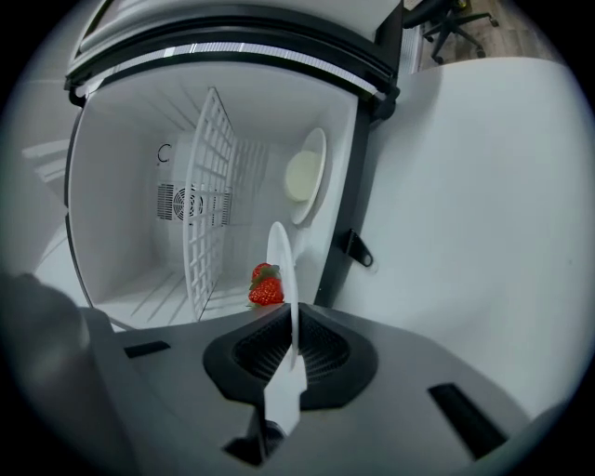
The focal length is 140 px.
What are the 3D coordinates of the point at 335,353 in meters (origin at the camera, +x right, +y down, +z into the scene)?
(0.020, 0.064, 0.061)

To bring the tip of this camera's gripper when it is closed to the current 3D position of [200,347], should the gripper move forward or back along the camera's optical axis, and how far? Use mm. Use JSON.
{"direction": "back", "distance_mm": 63}

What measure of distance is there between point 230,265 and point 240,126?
0.324m

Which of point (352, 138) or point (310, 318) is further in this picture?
point (352, 138)

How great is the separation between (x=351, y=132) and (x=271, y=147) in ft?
0.733

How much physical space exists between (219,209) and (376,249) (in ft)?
0.974

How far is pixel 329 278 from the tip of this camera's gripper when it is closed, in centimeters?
8.1

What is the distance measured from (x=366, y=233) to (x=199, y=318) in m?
0.304

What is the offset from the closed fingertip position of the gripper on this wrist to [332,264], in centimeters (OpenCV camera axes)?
(5.0, -1.7, 6.1)

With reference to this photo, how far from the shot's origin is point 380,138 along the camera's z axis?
147 millimetres

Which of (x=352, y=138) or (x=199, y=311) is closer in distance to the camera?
(x=352, y=138)

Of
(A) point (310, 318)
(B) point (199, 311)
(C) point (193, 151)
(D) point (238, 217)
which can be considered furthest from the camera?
(D) point (238, 217)

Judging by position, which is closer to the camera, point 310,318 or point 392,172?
point 310,318

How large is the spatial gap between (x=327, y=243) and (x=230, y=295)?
0.255 meters

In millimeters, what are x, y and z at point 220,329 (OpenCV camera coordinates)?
(-40, 49, 59)

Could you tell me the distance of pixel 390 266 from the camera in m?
0.129

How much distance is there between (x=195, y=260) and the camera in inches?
7.38

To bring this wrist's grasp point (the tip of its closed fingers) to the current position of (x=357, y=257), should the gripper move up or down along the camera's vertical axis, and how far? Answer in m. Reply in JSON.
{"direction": "up", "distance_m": 0.029}

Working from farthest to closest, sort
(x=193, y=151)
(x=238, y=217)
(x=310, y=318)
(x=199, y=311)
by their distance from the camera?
(x=238, y=217), (x=199, y=311), (x=193, y=151), (x=310, y=318)

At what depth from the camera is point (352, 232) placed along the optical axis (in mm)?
158

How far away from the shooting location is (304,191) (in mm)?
186

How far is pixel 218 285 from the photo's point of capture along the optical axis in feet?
0.980

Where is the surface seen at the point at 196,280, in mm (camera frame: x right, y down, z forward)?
(-164, 73, 194)

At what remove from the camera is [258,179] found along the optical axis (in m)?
0.312

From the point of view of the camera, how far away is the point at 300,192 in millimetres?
189

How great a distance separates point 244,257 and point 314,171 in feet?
0.917

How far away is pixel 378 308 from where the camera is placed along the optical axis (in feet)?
0.434
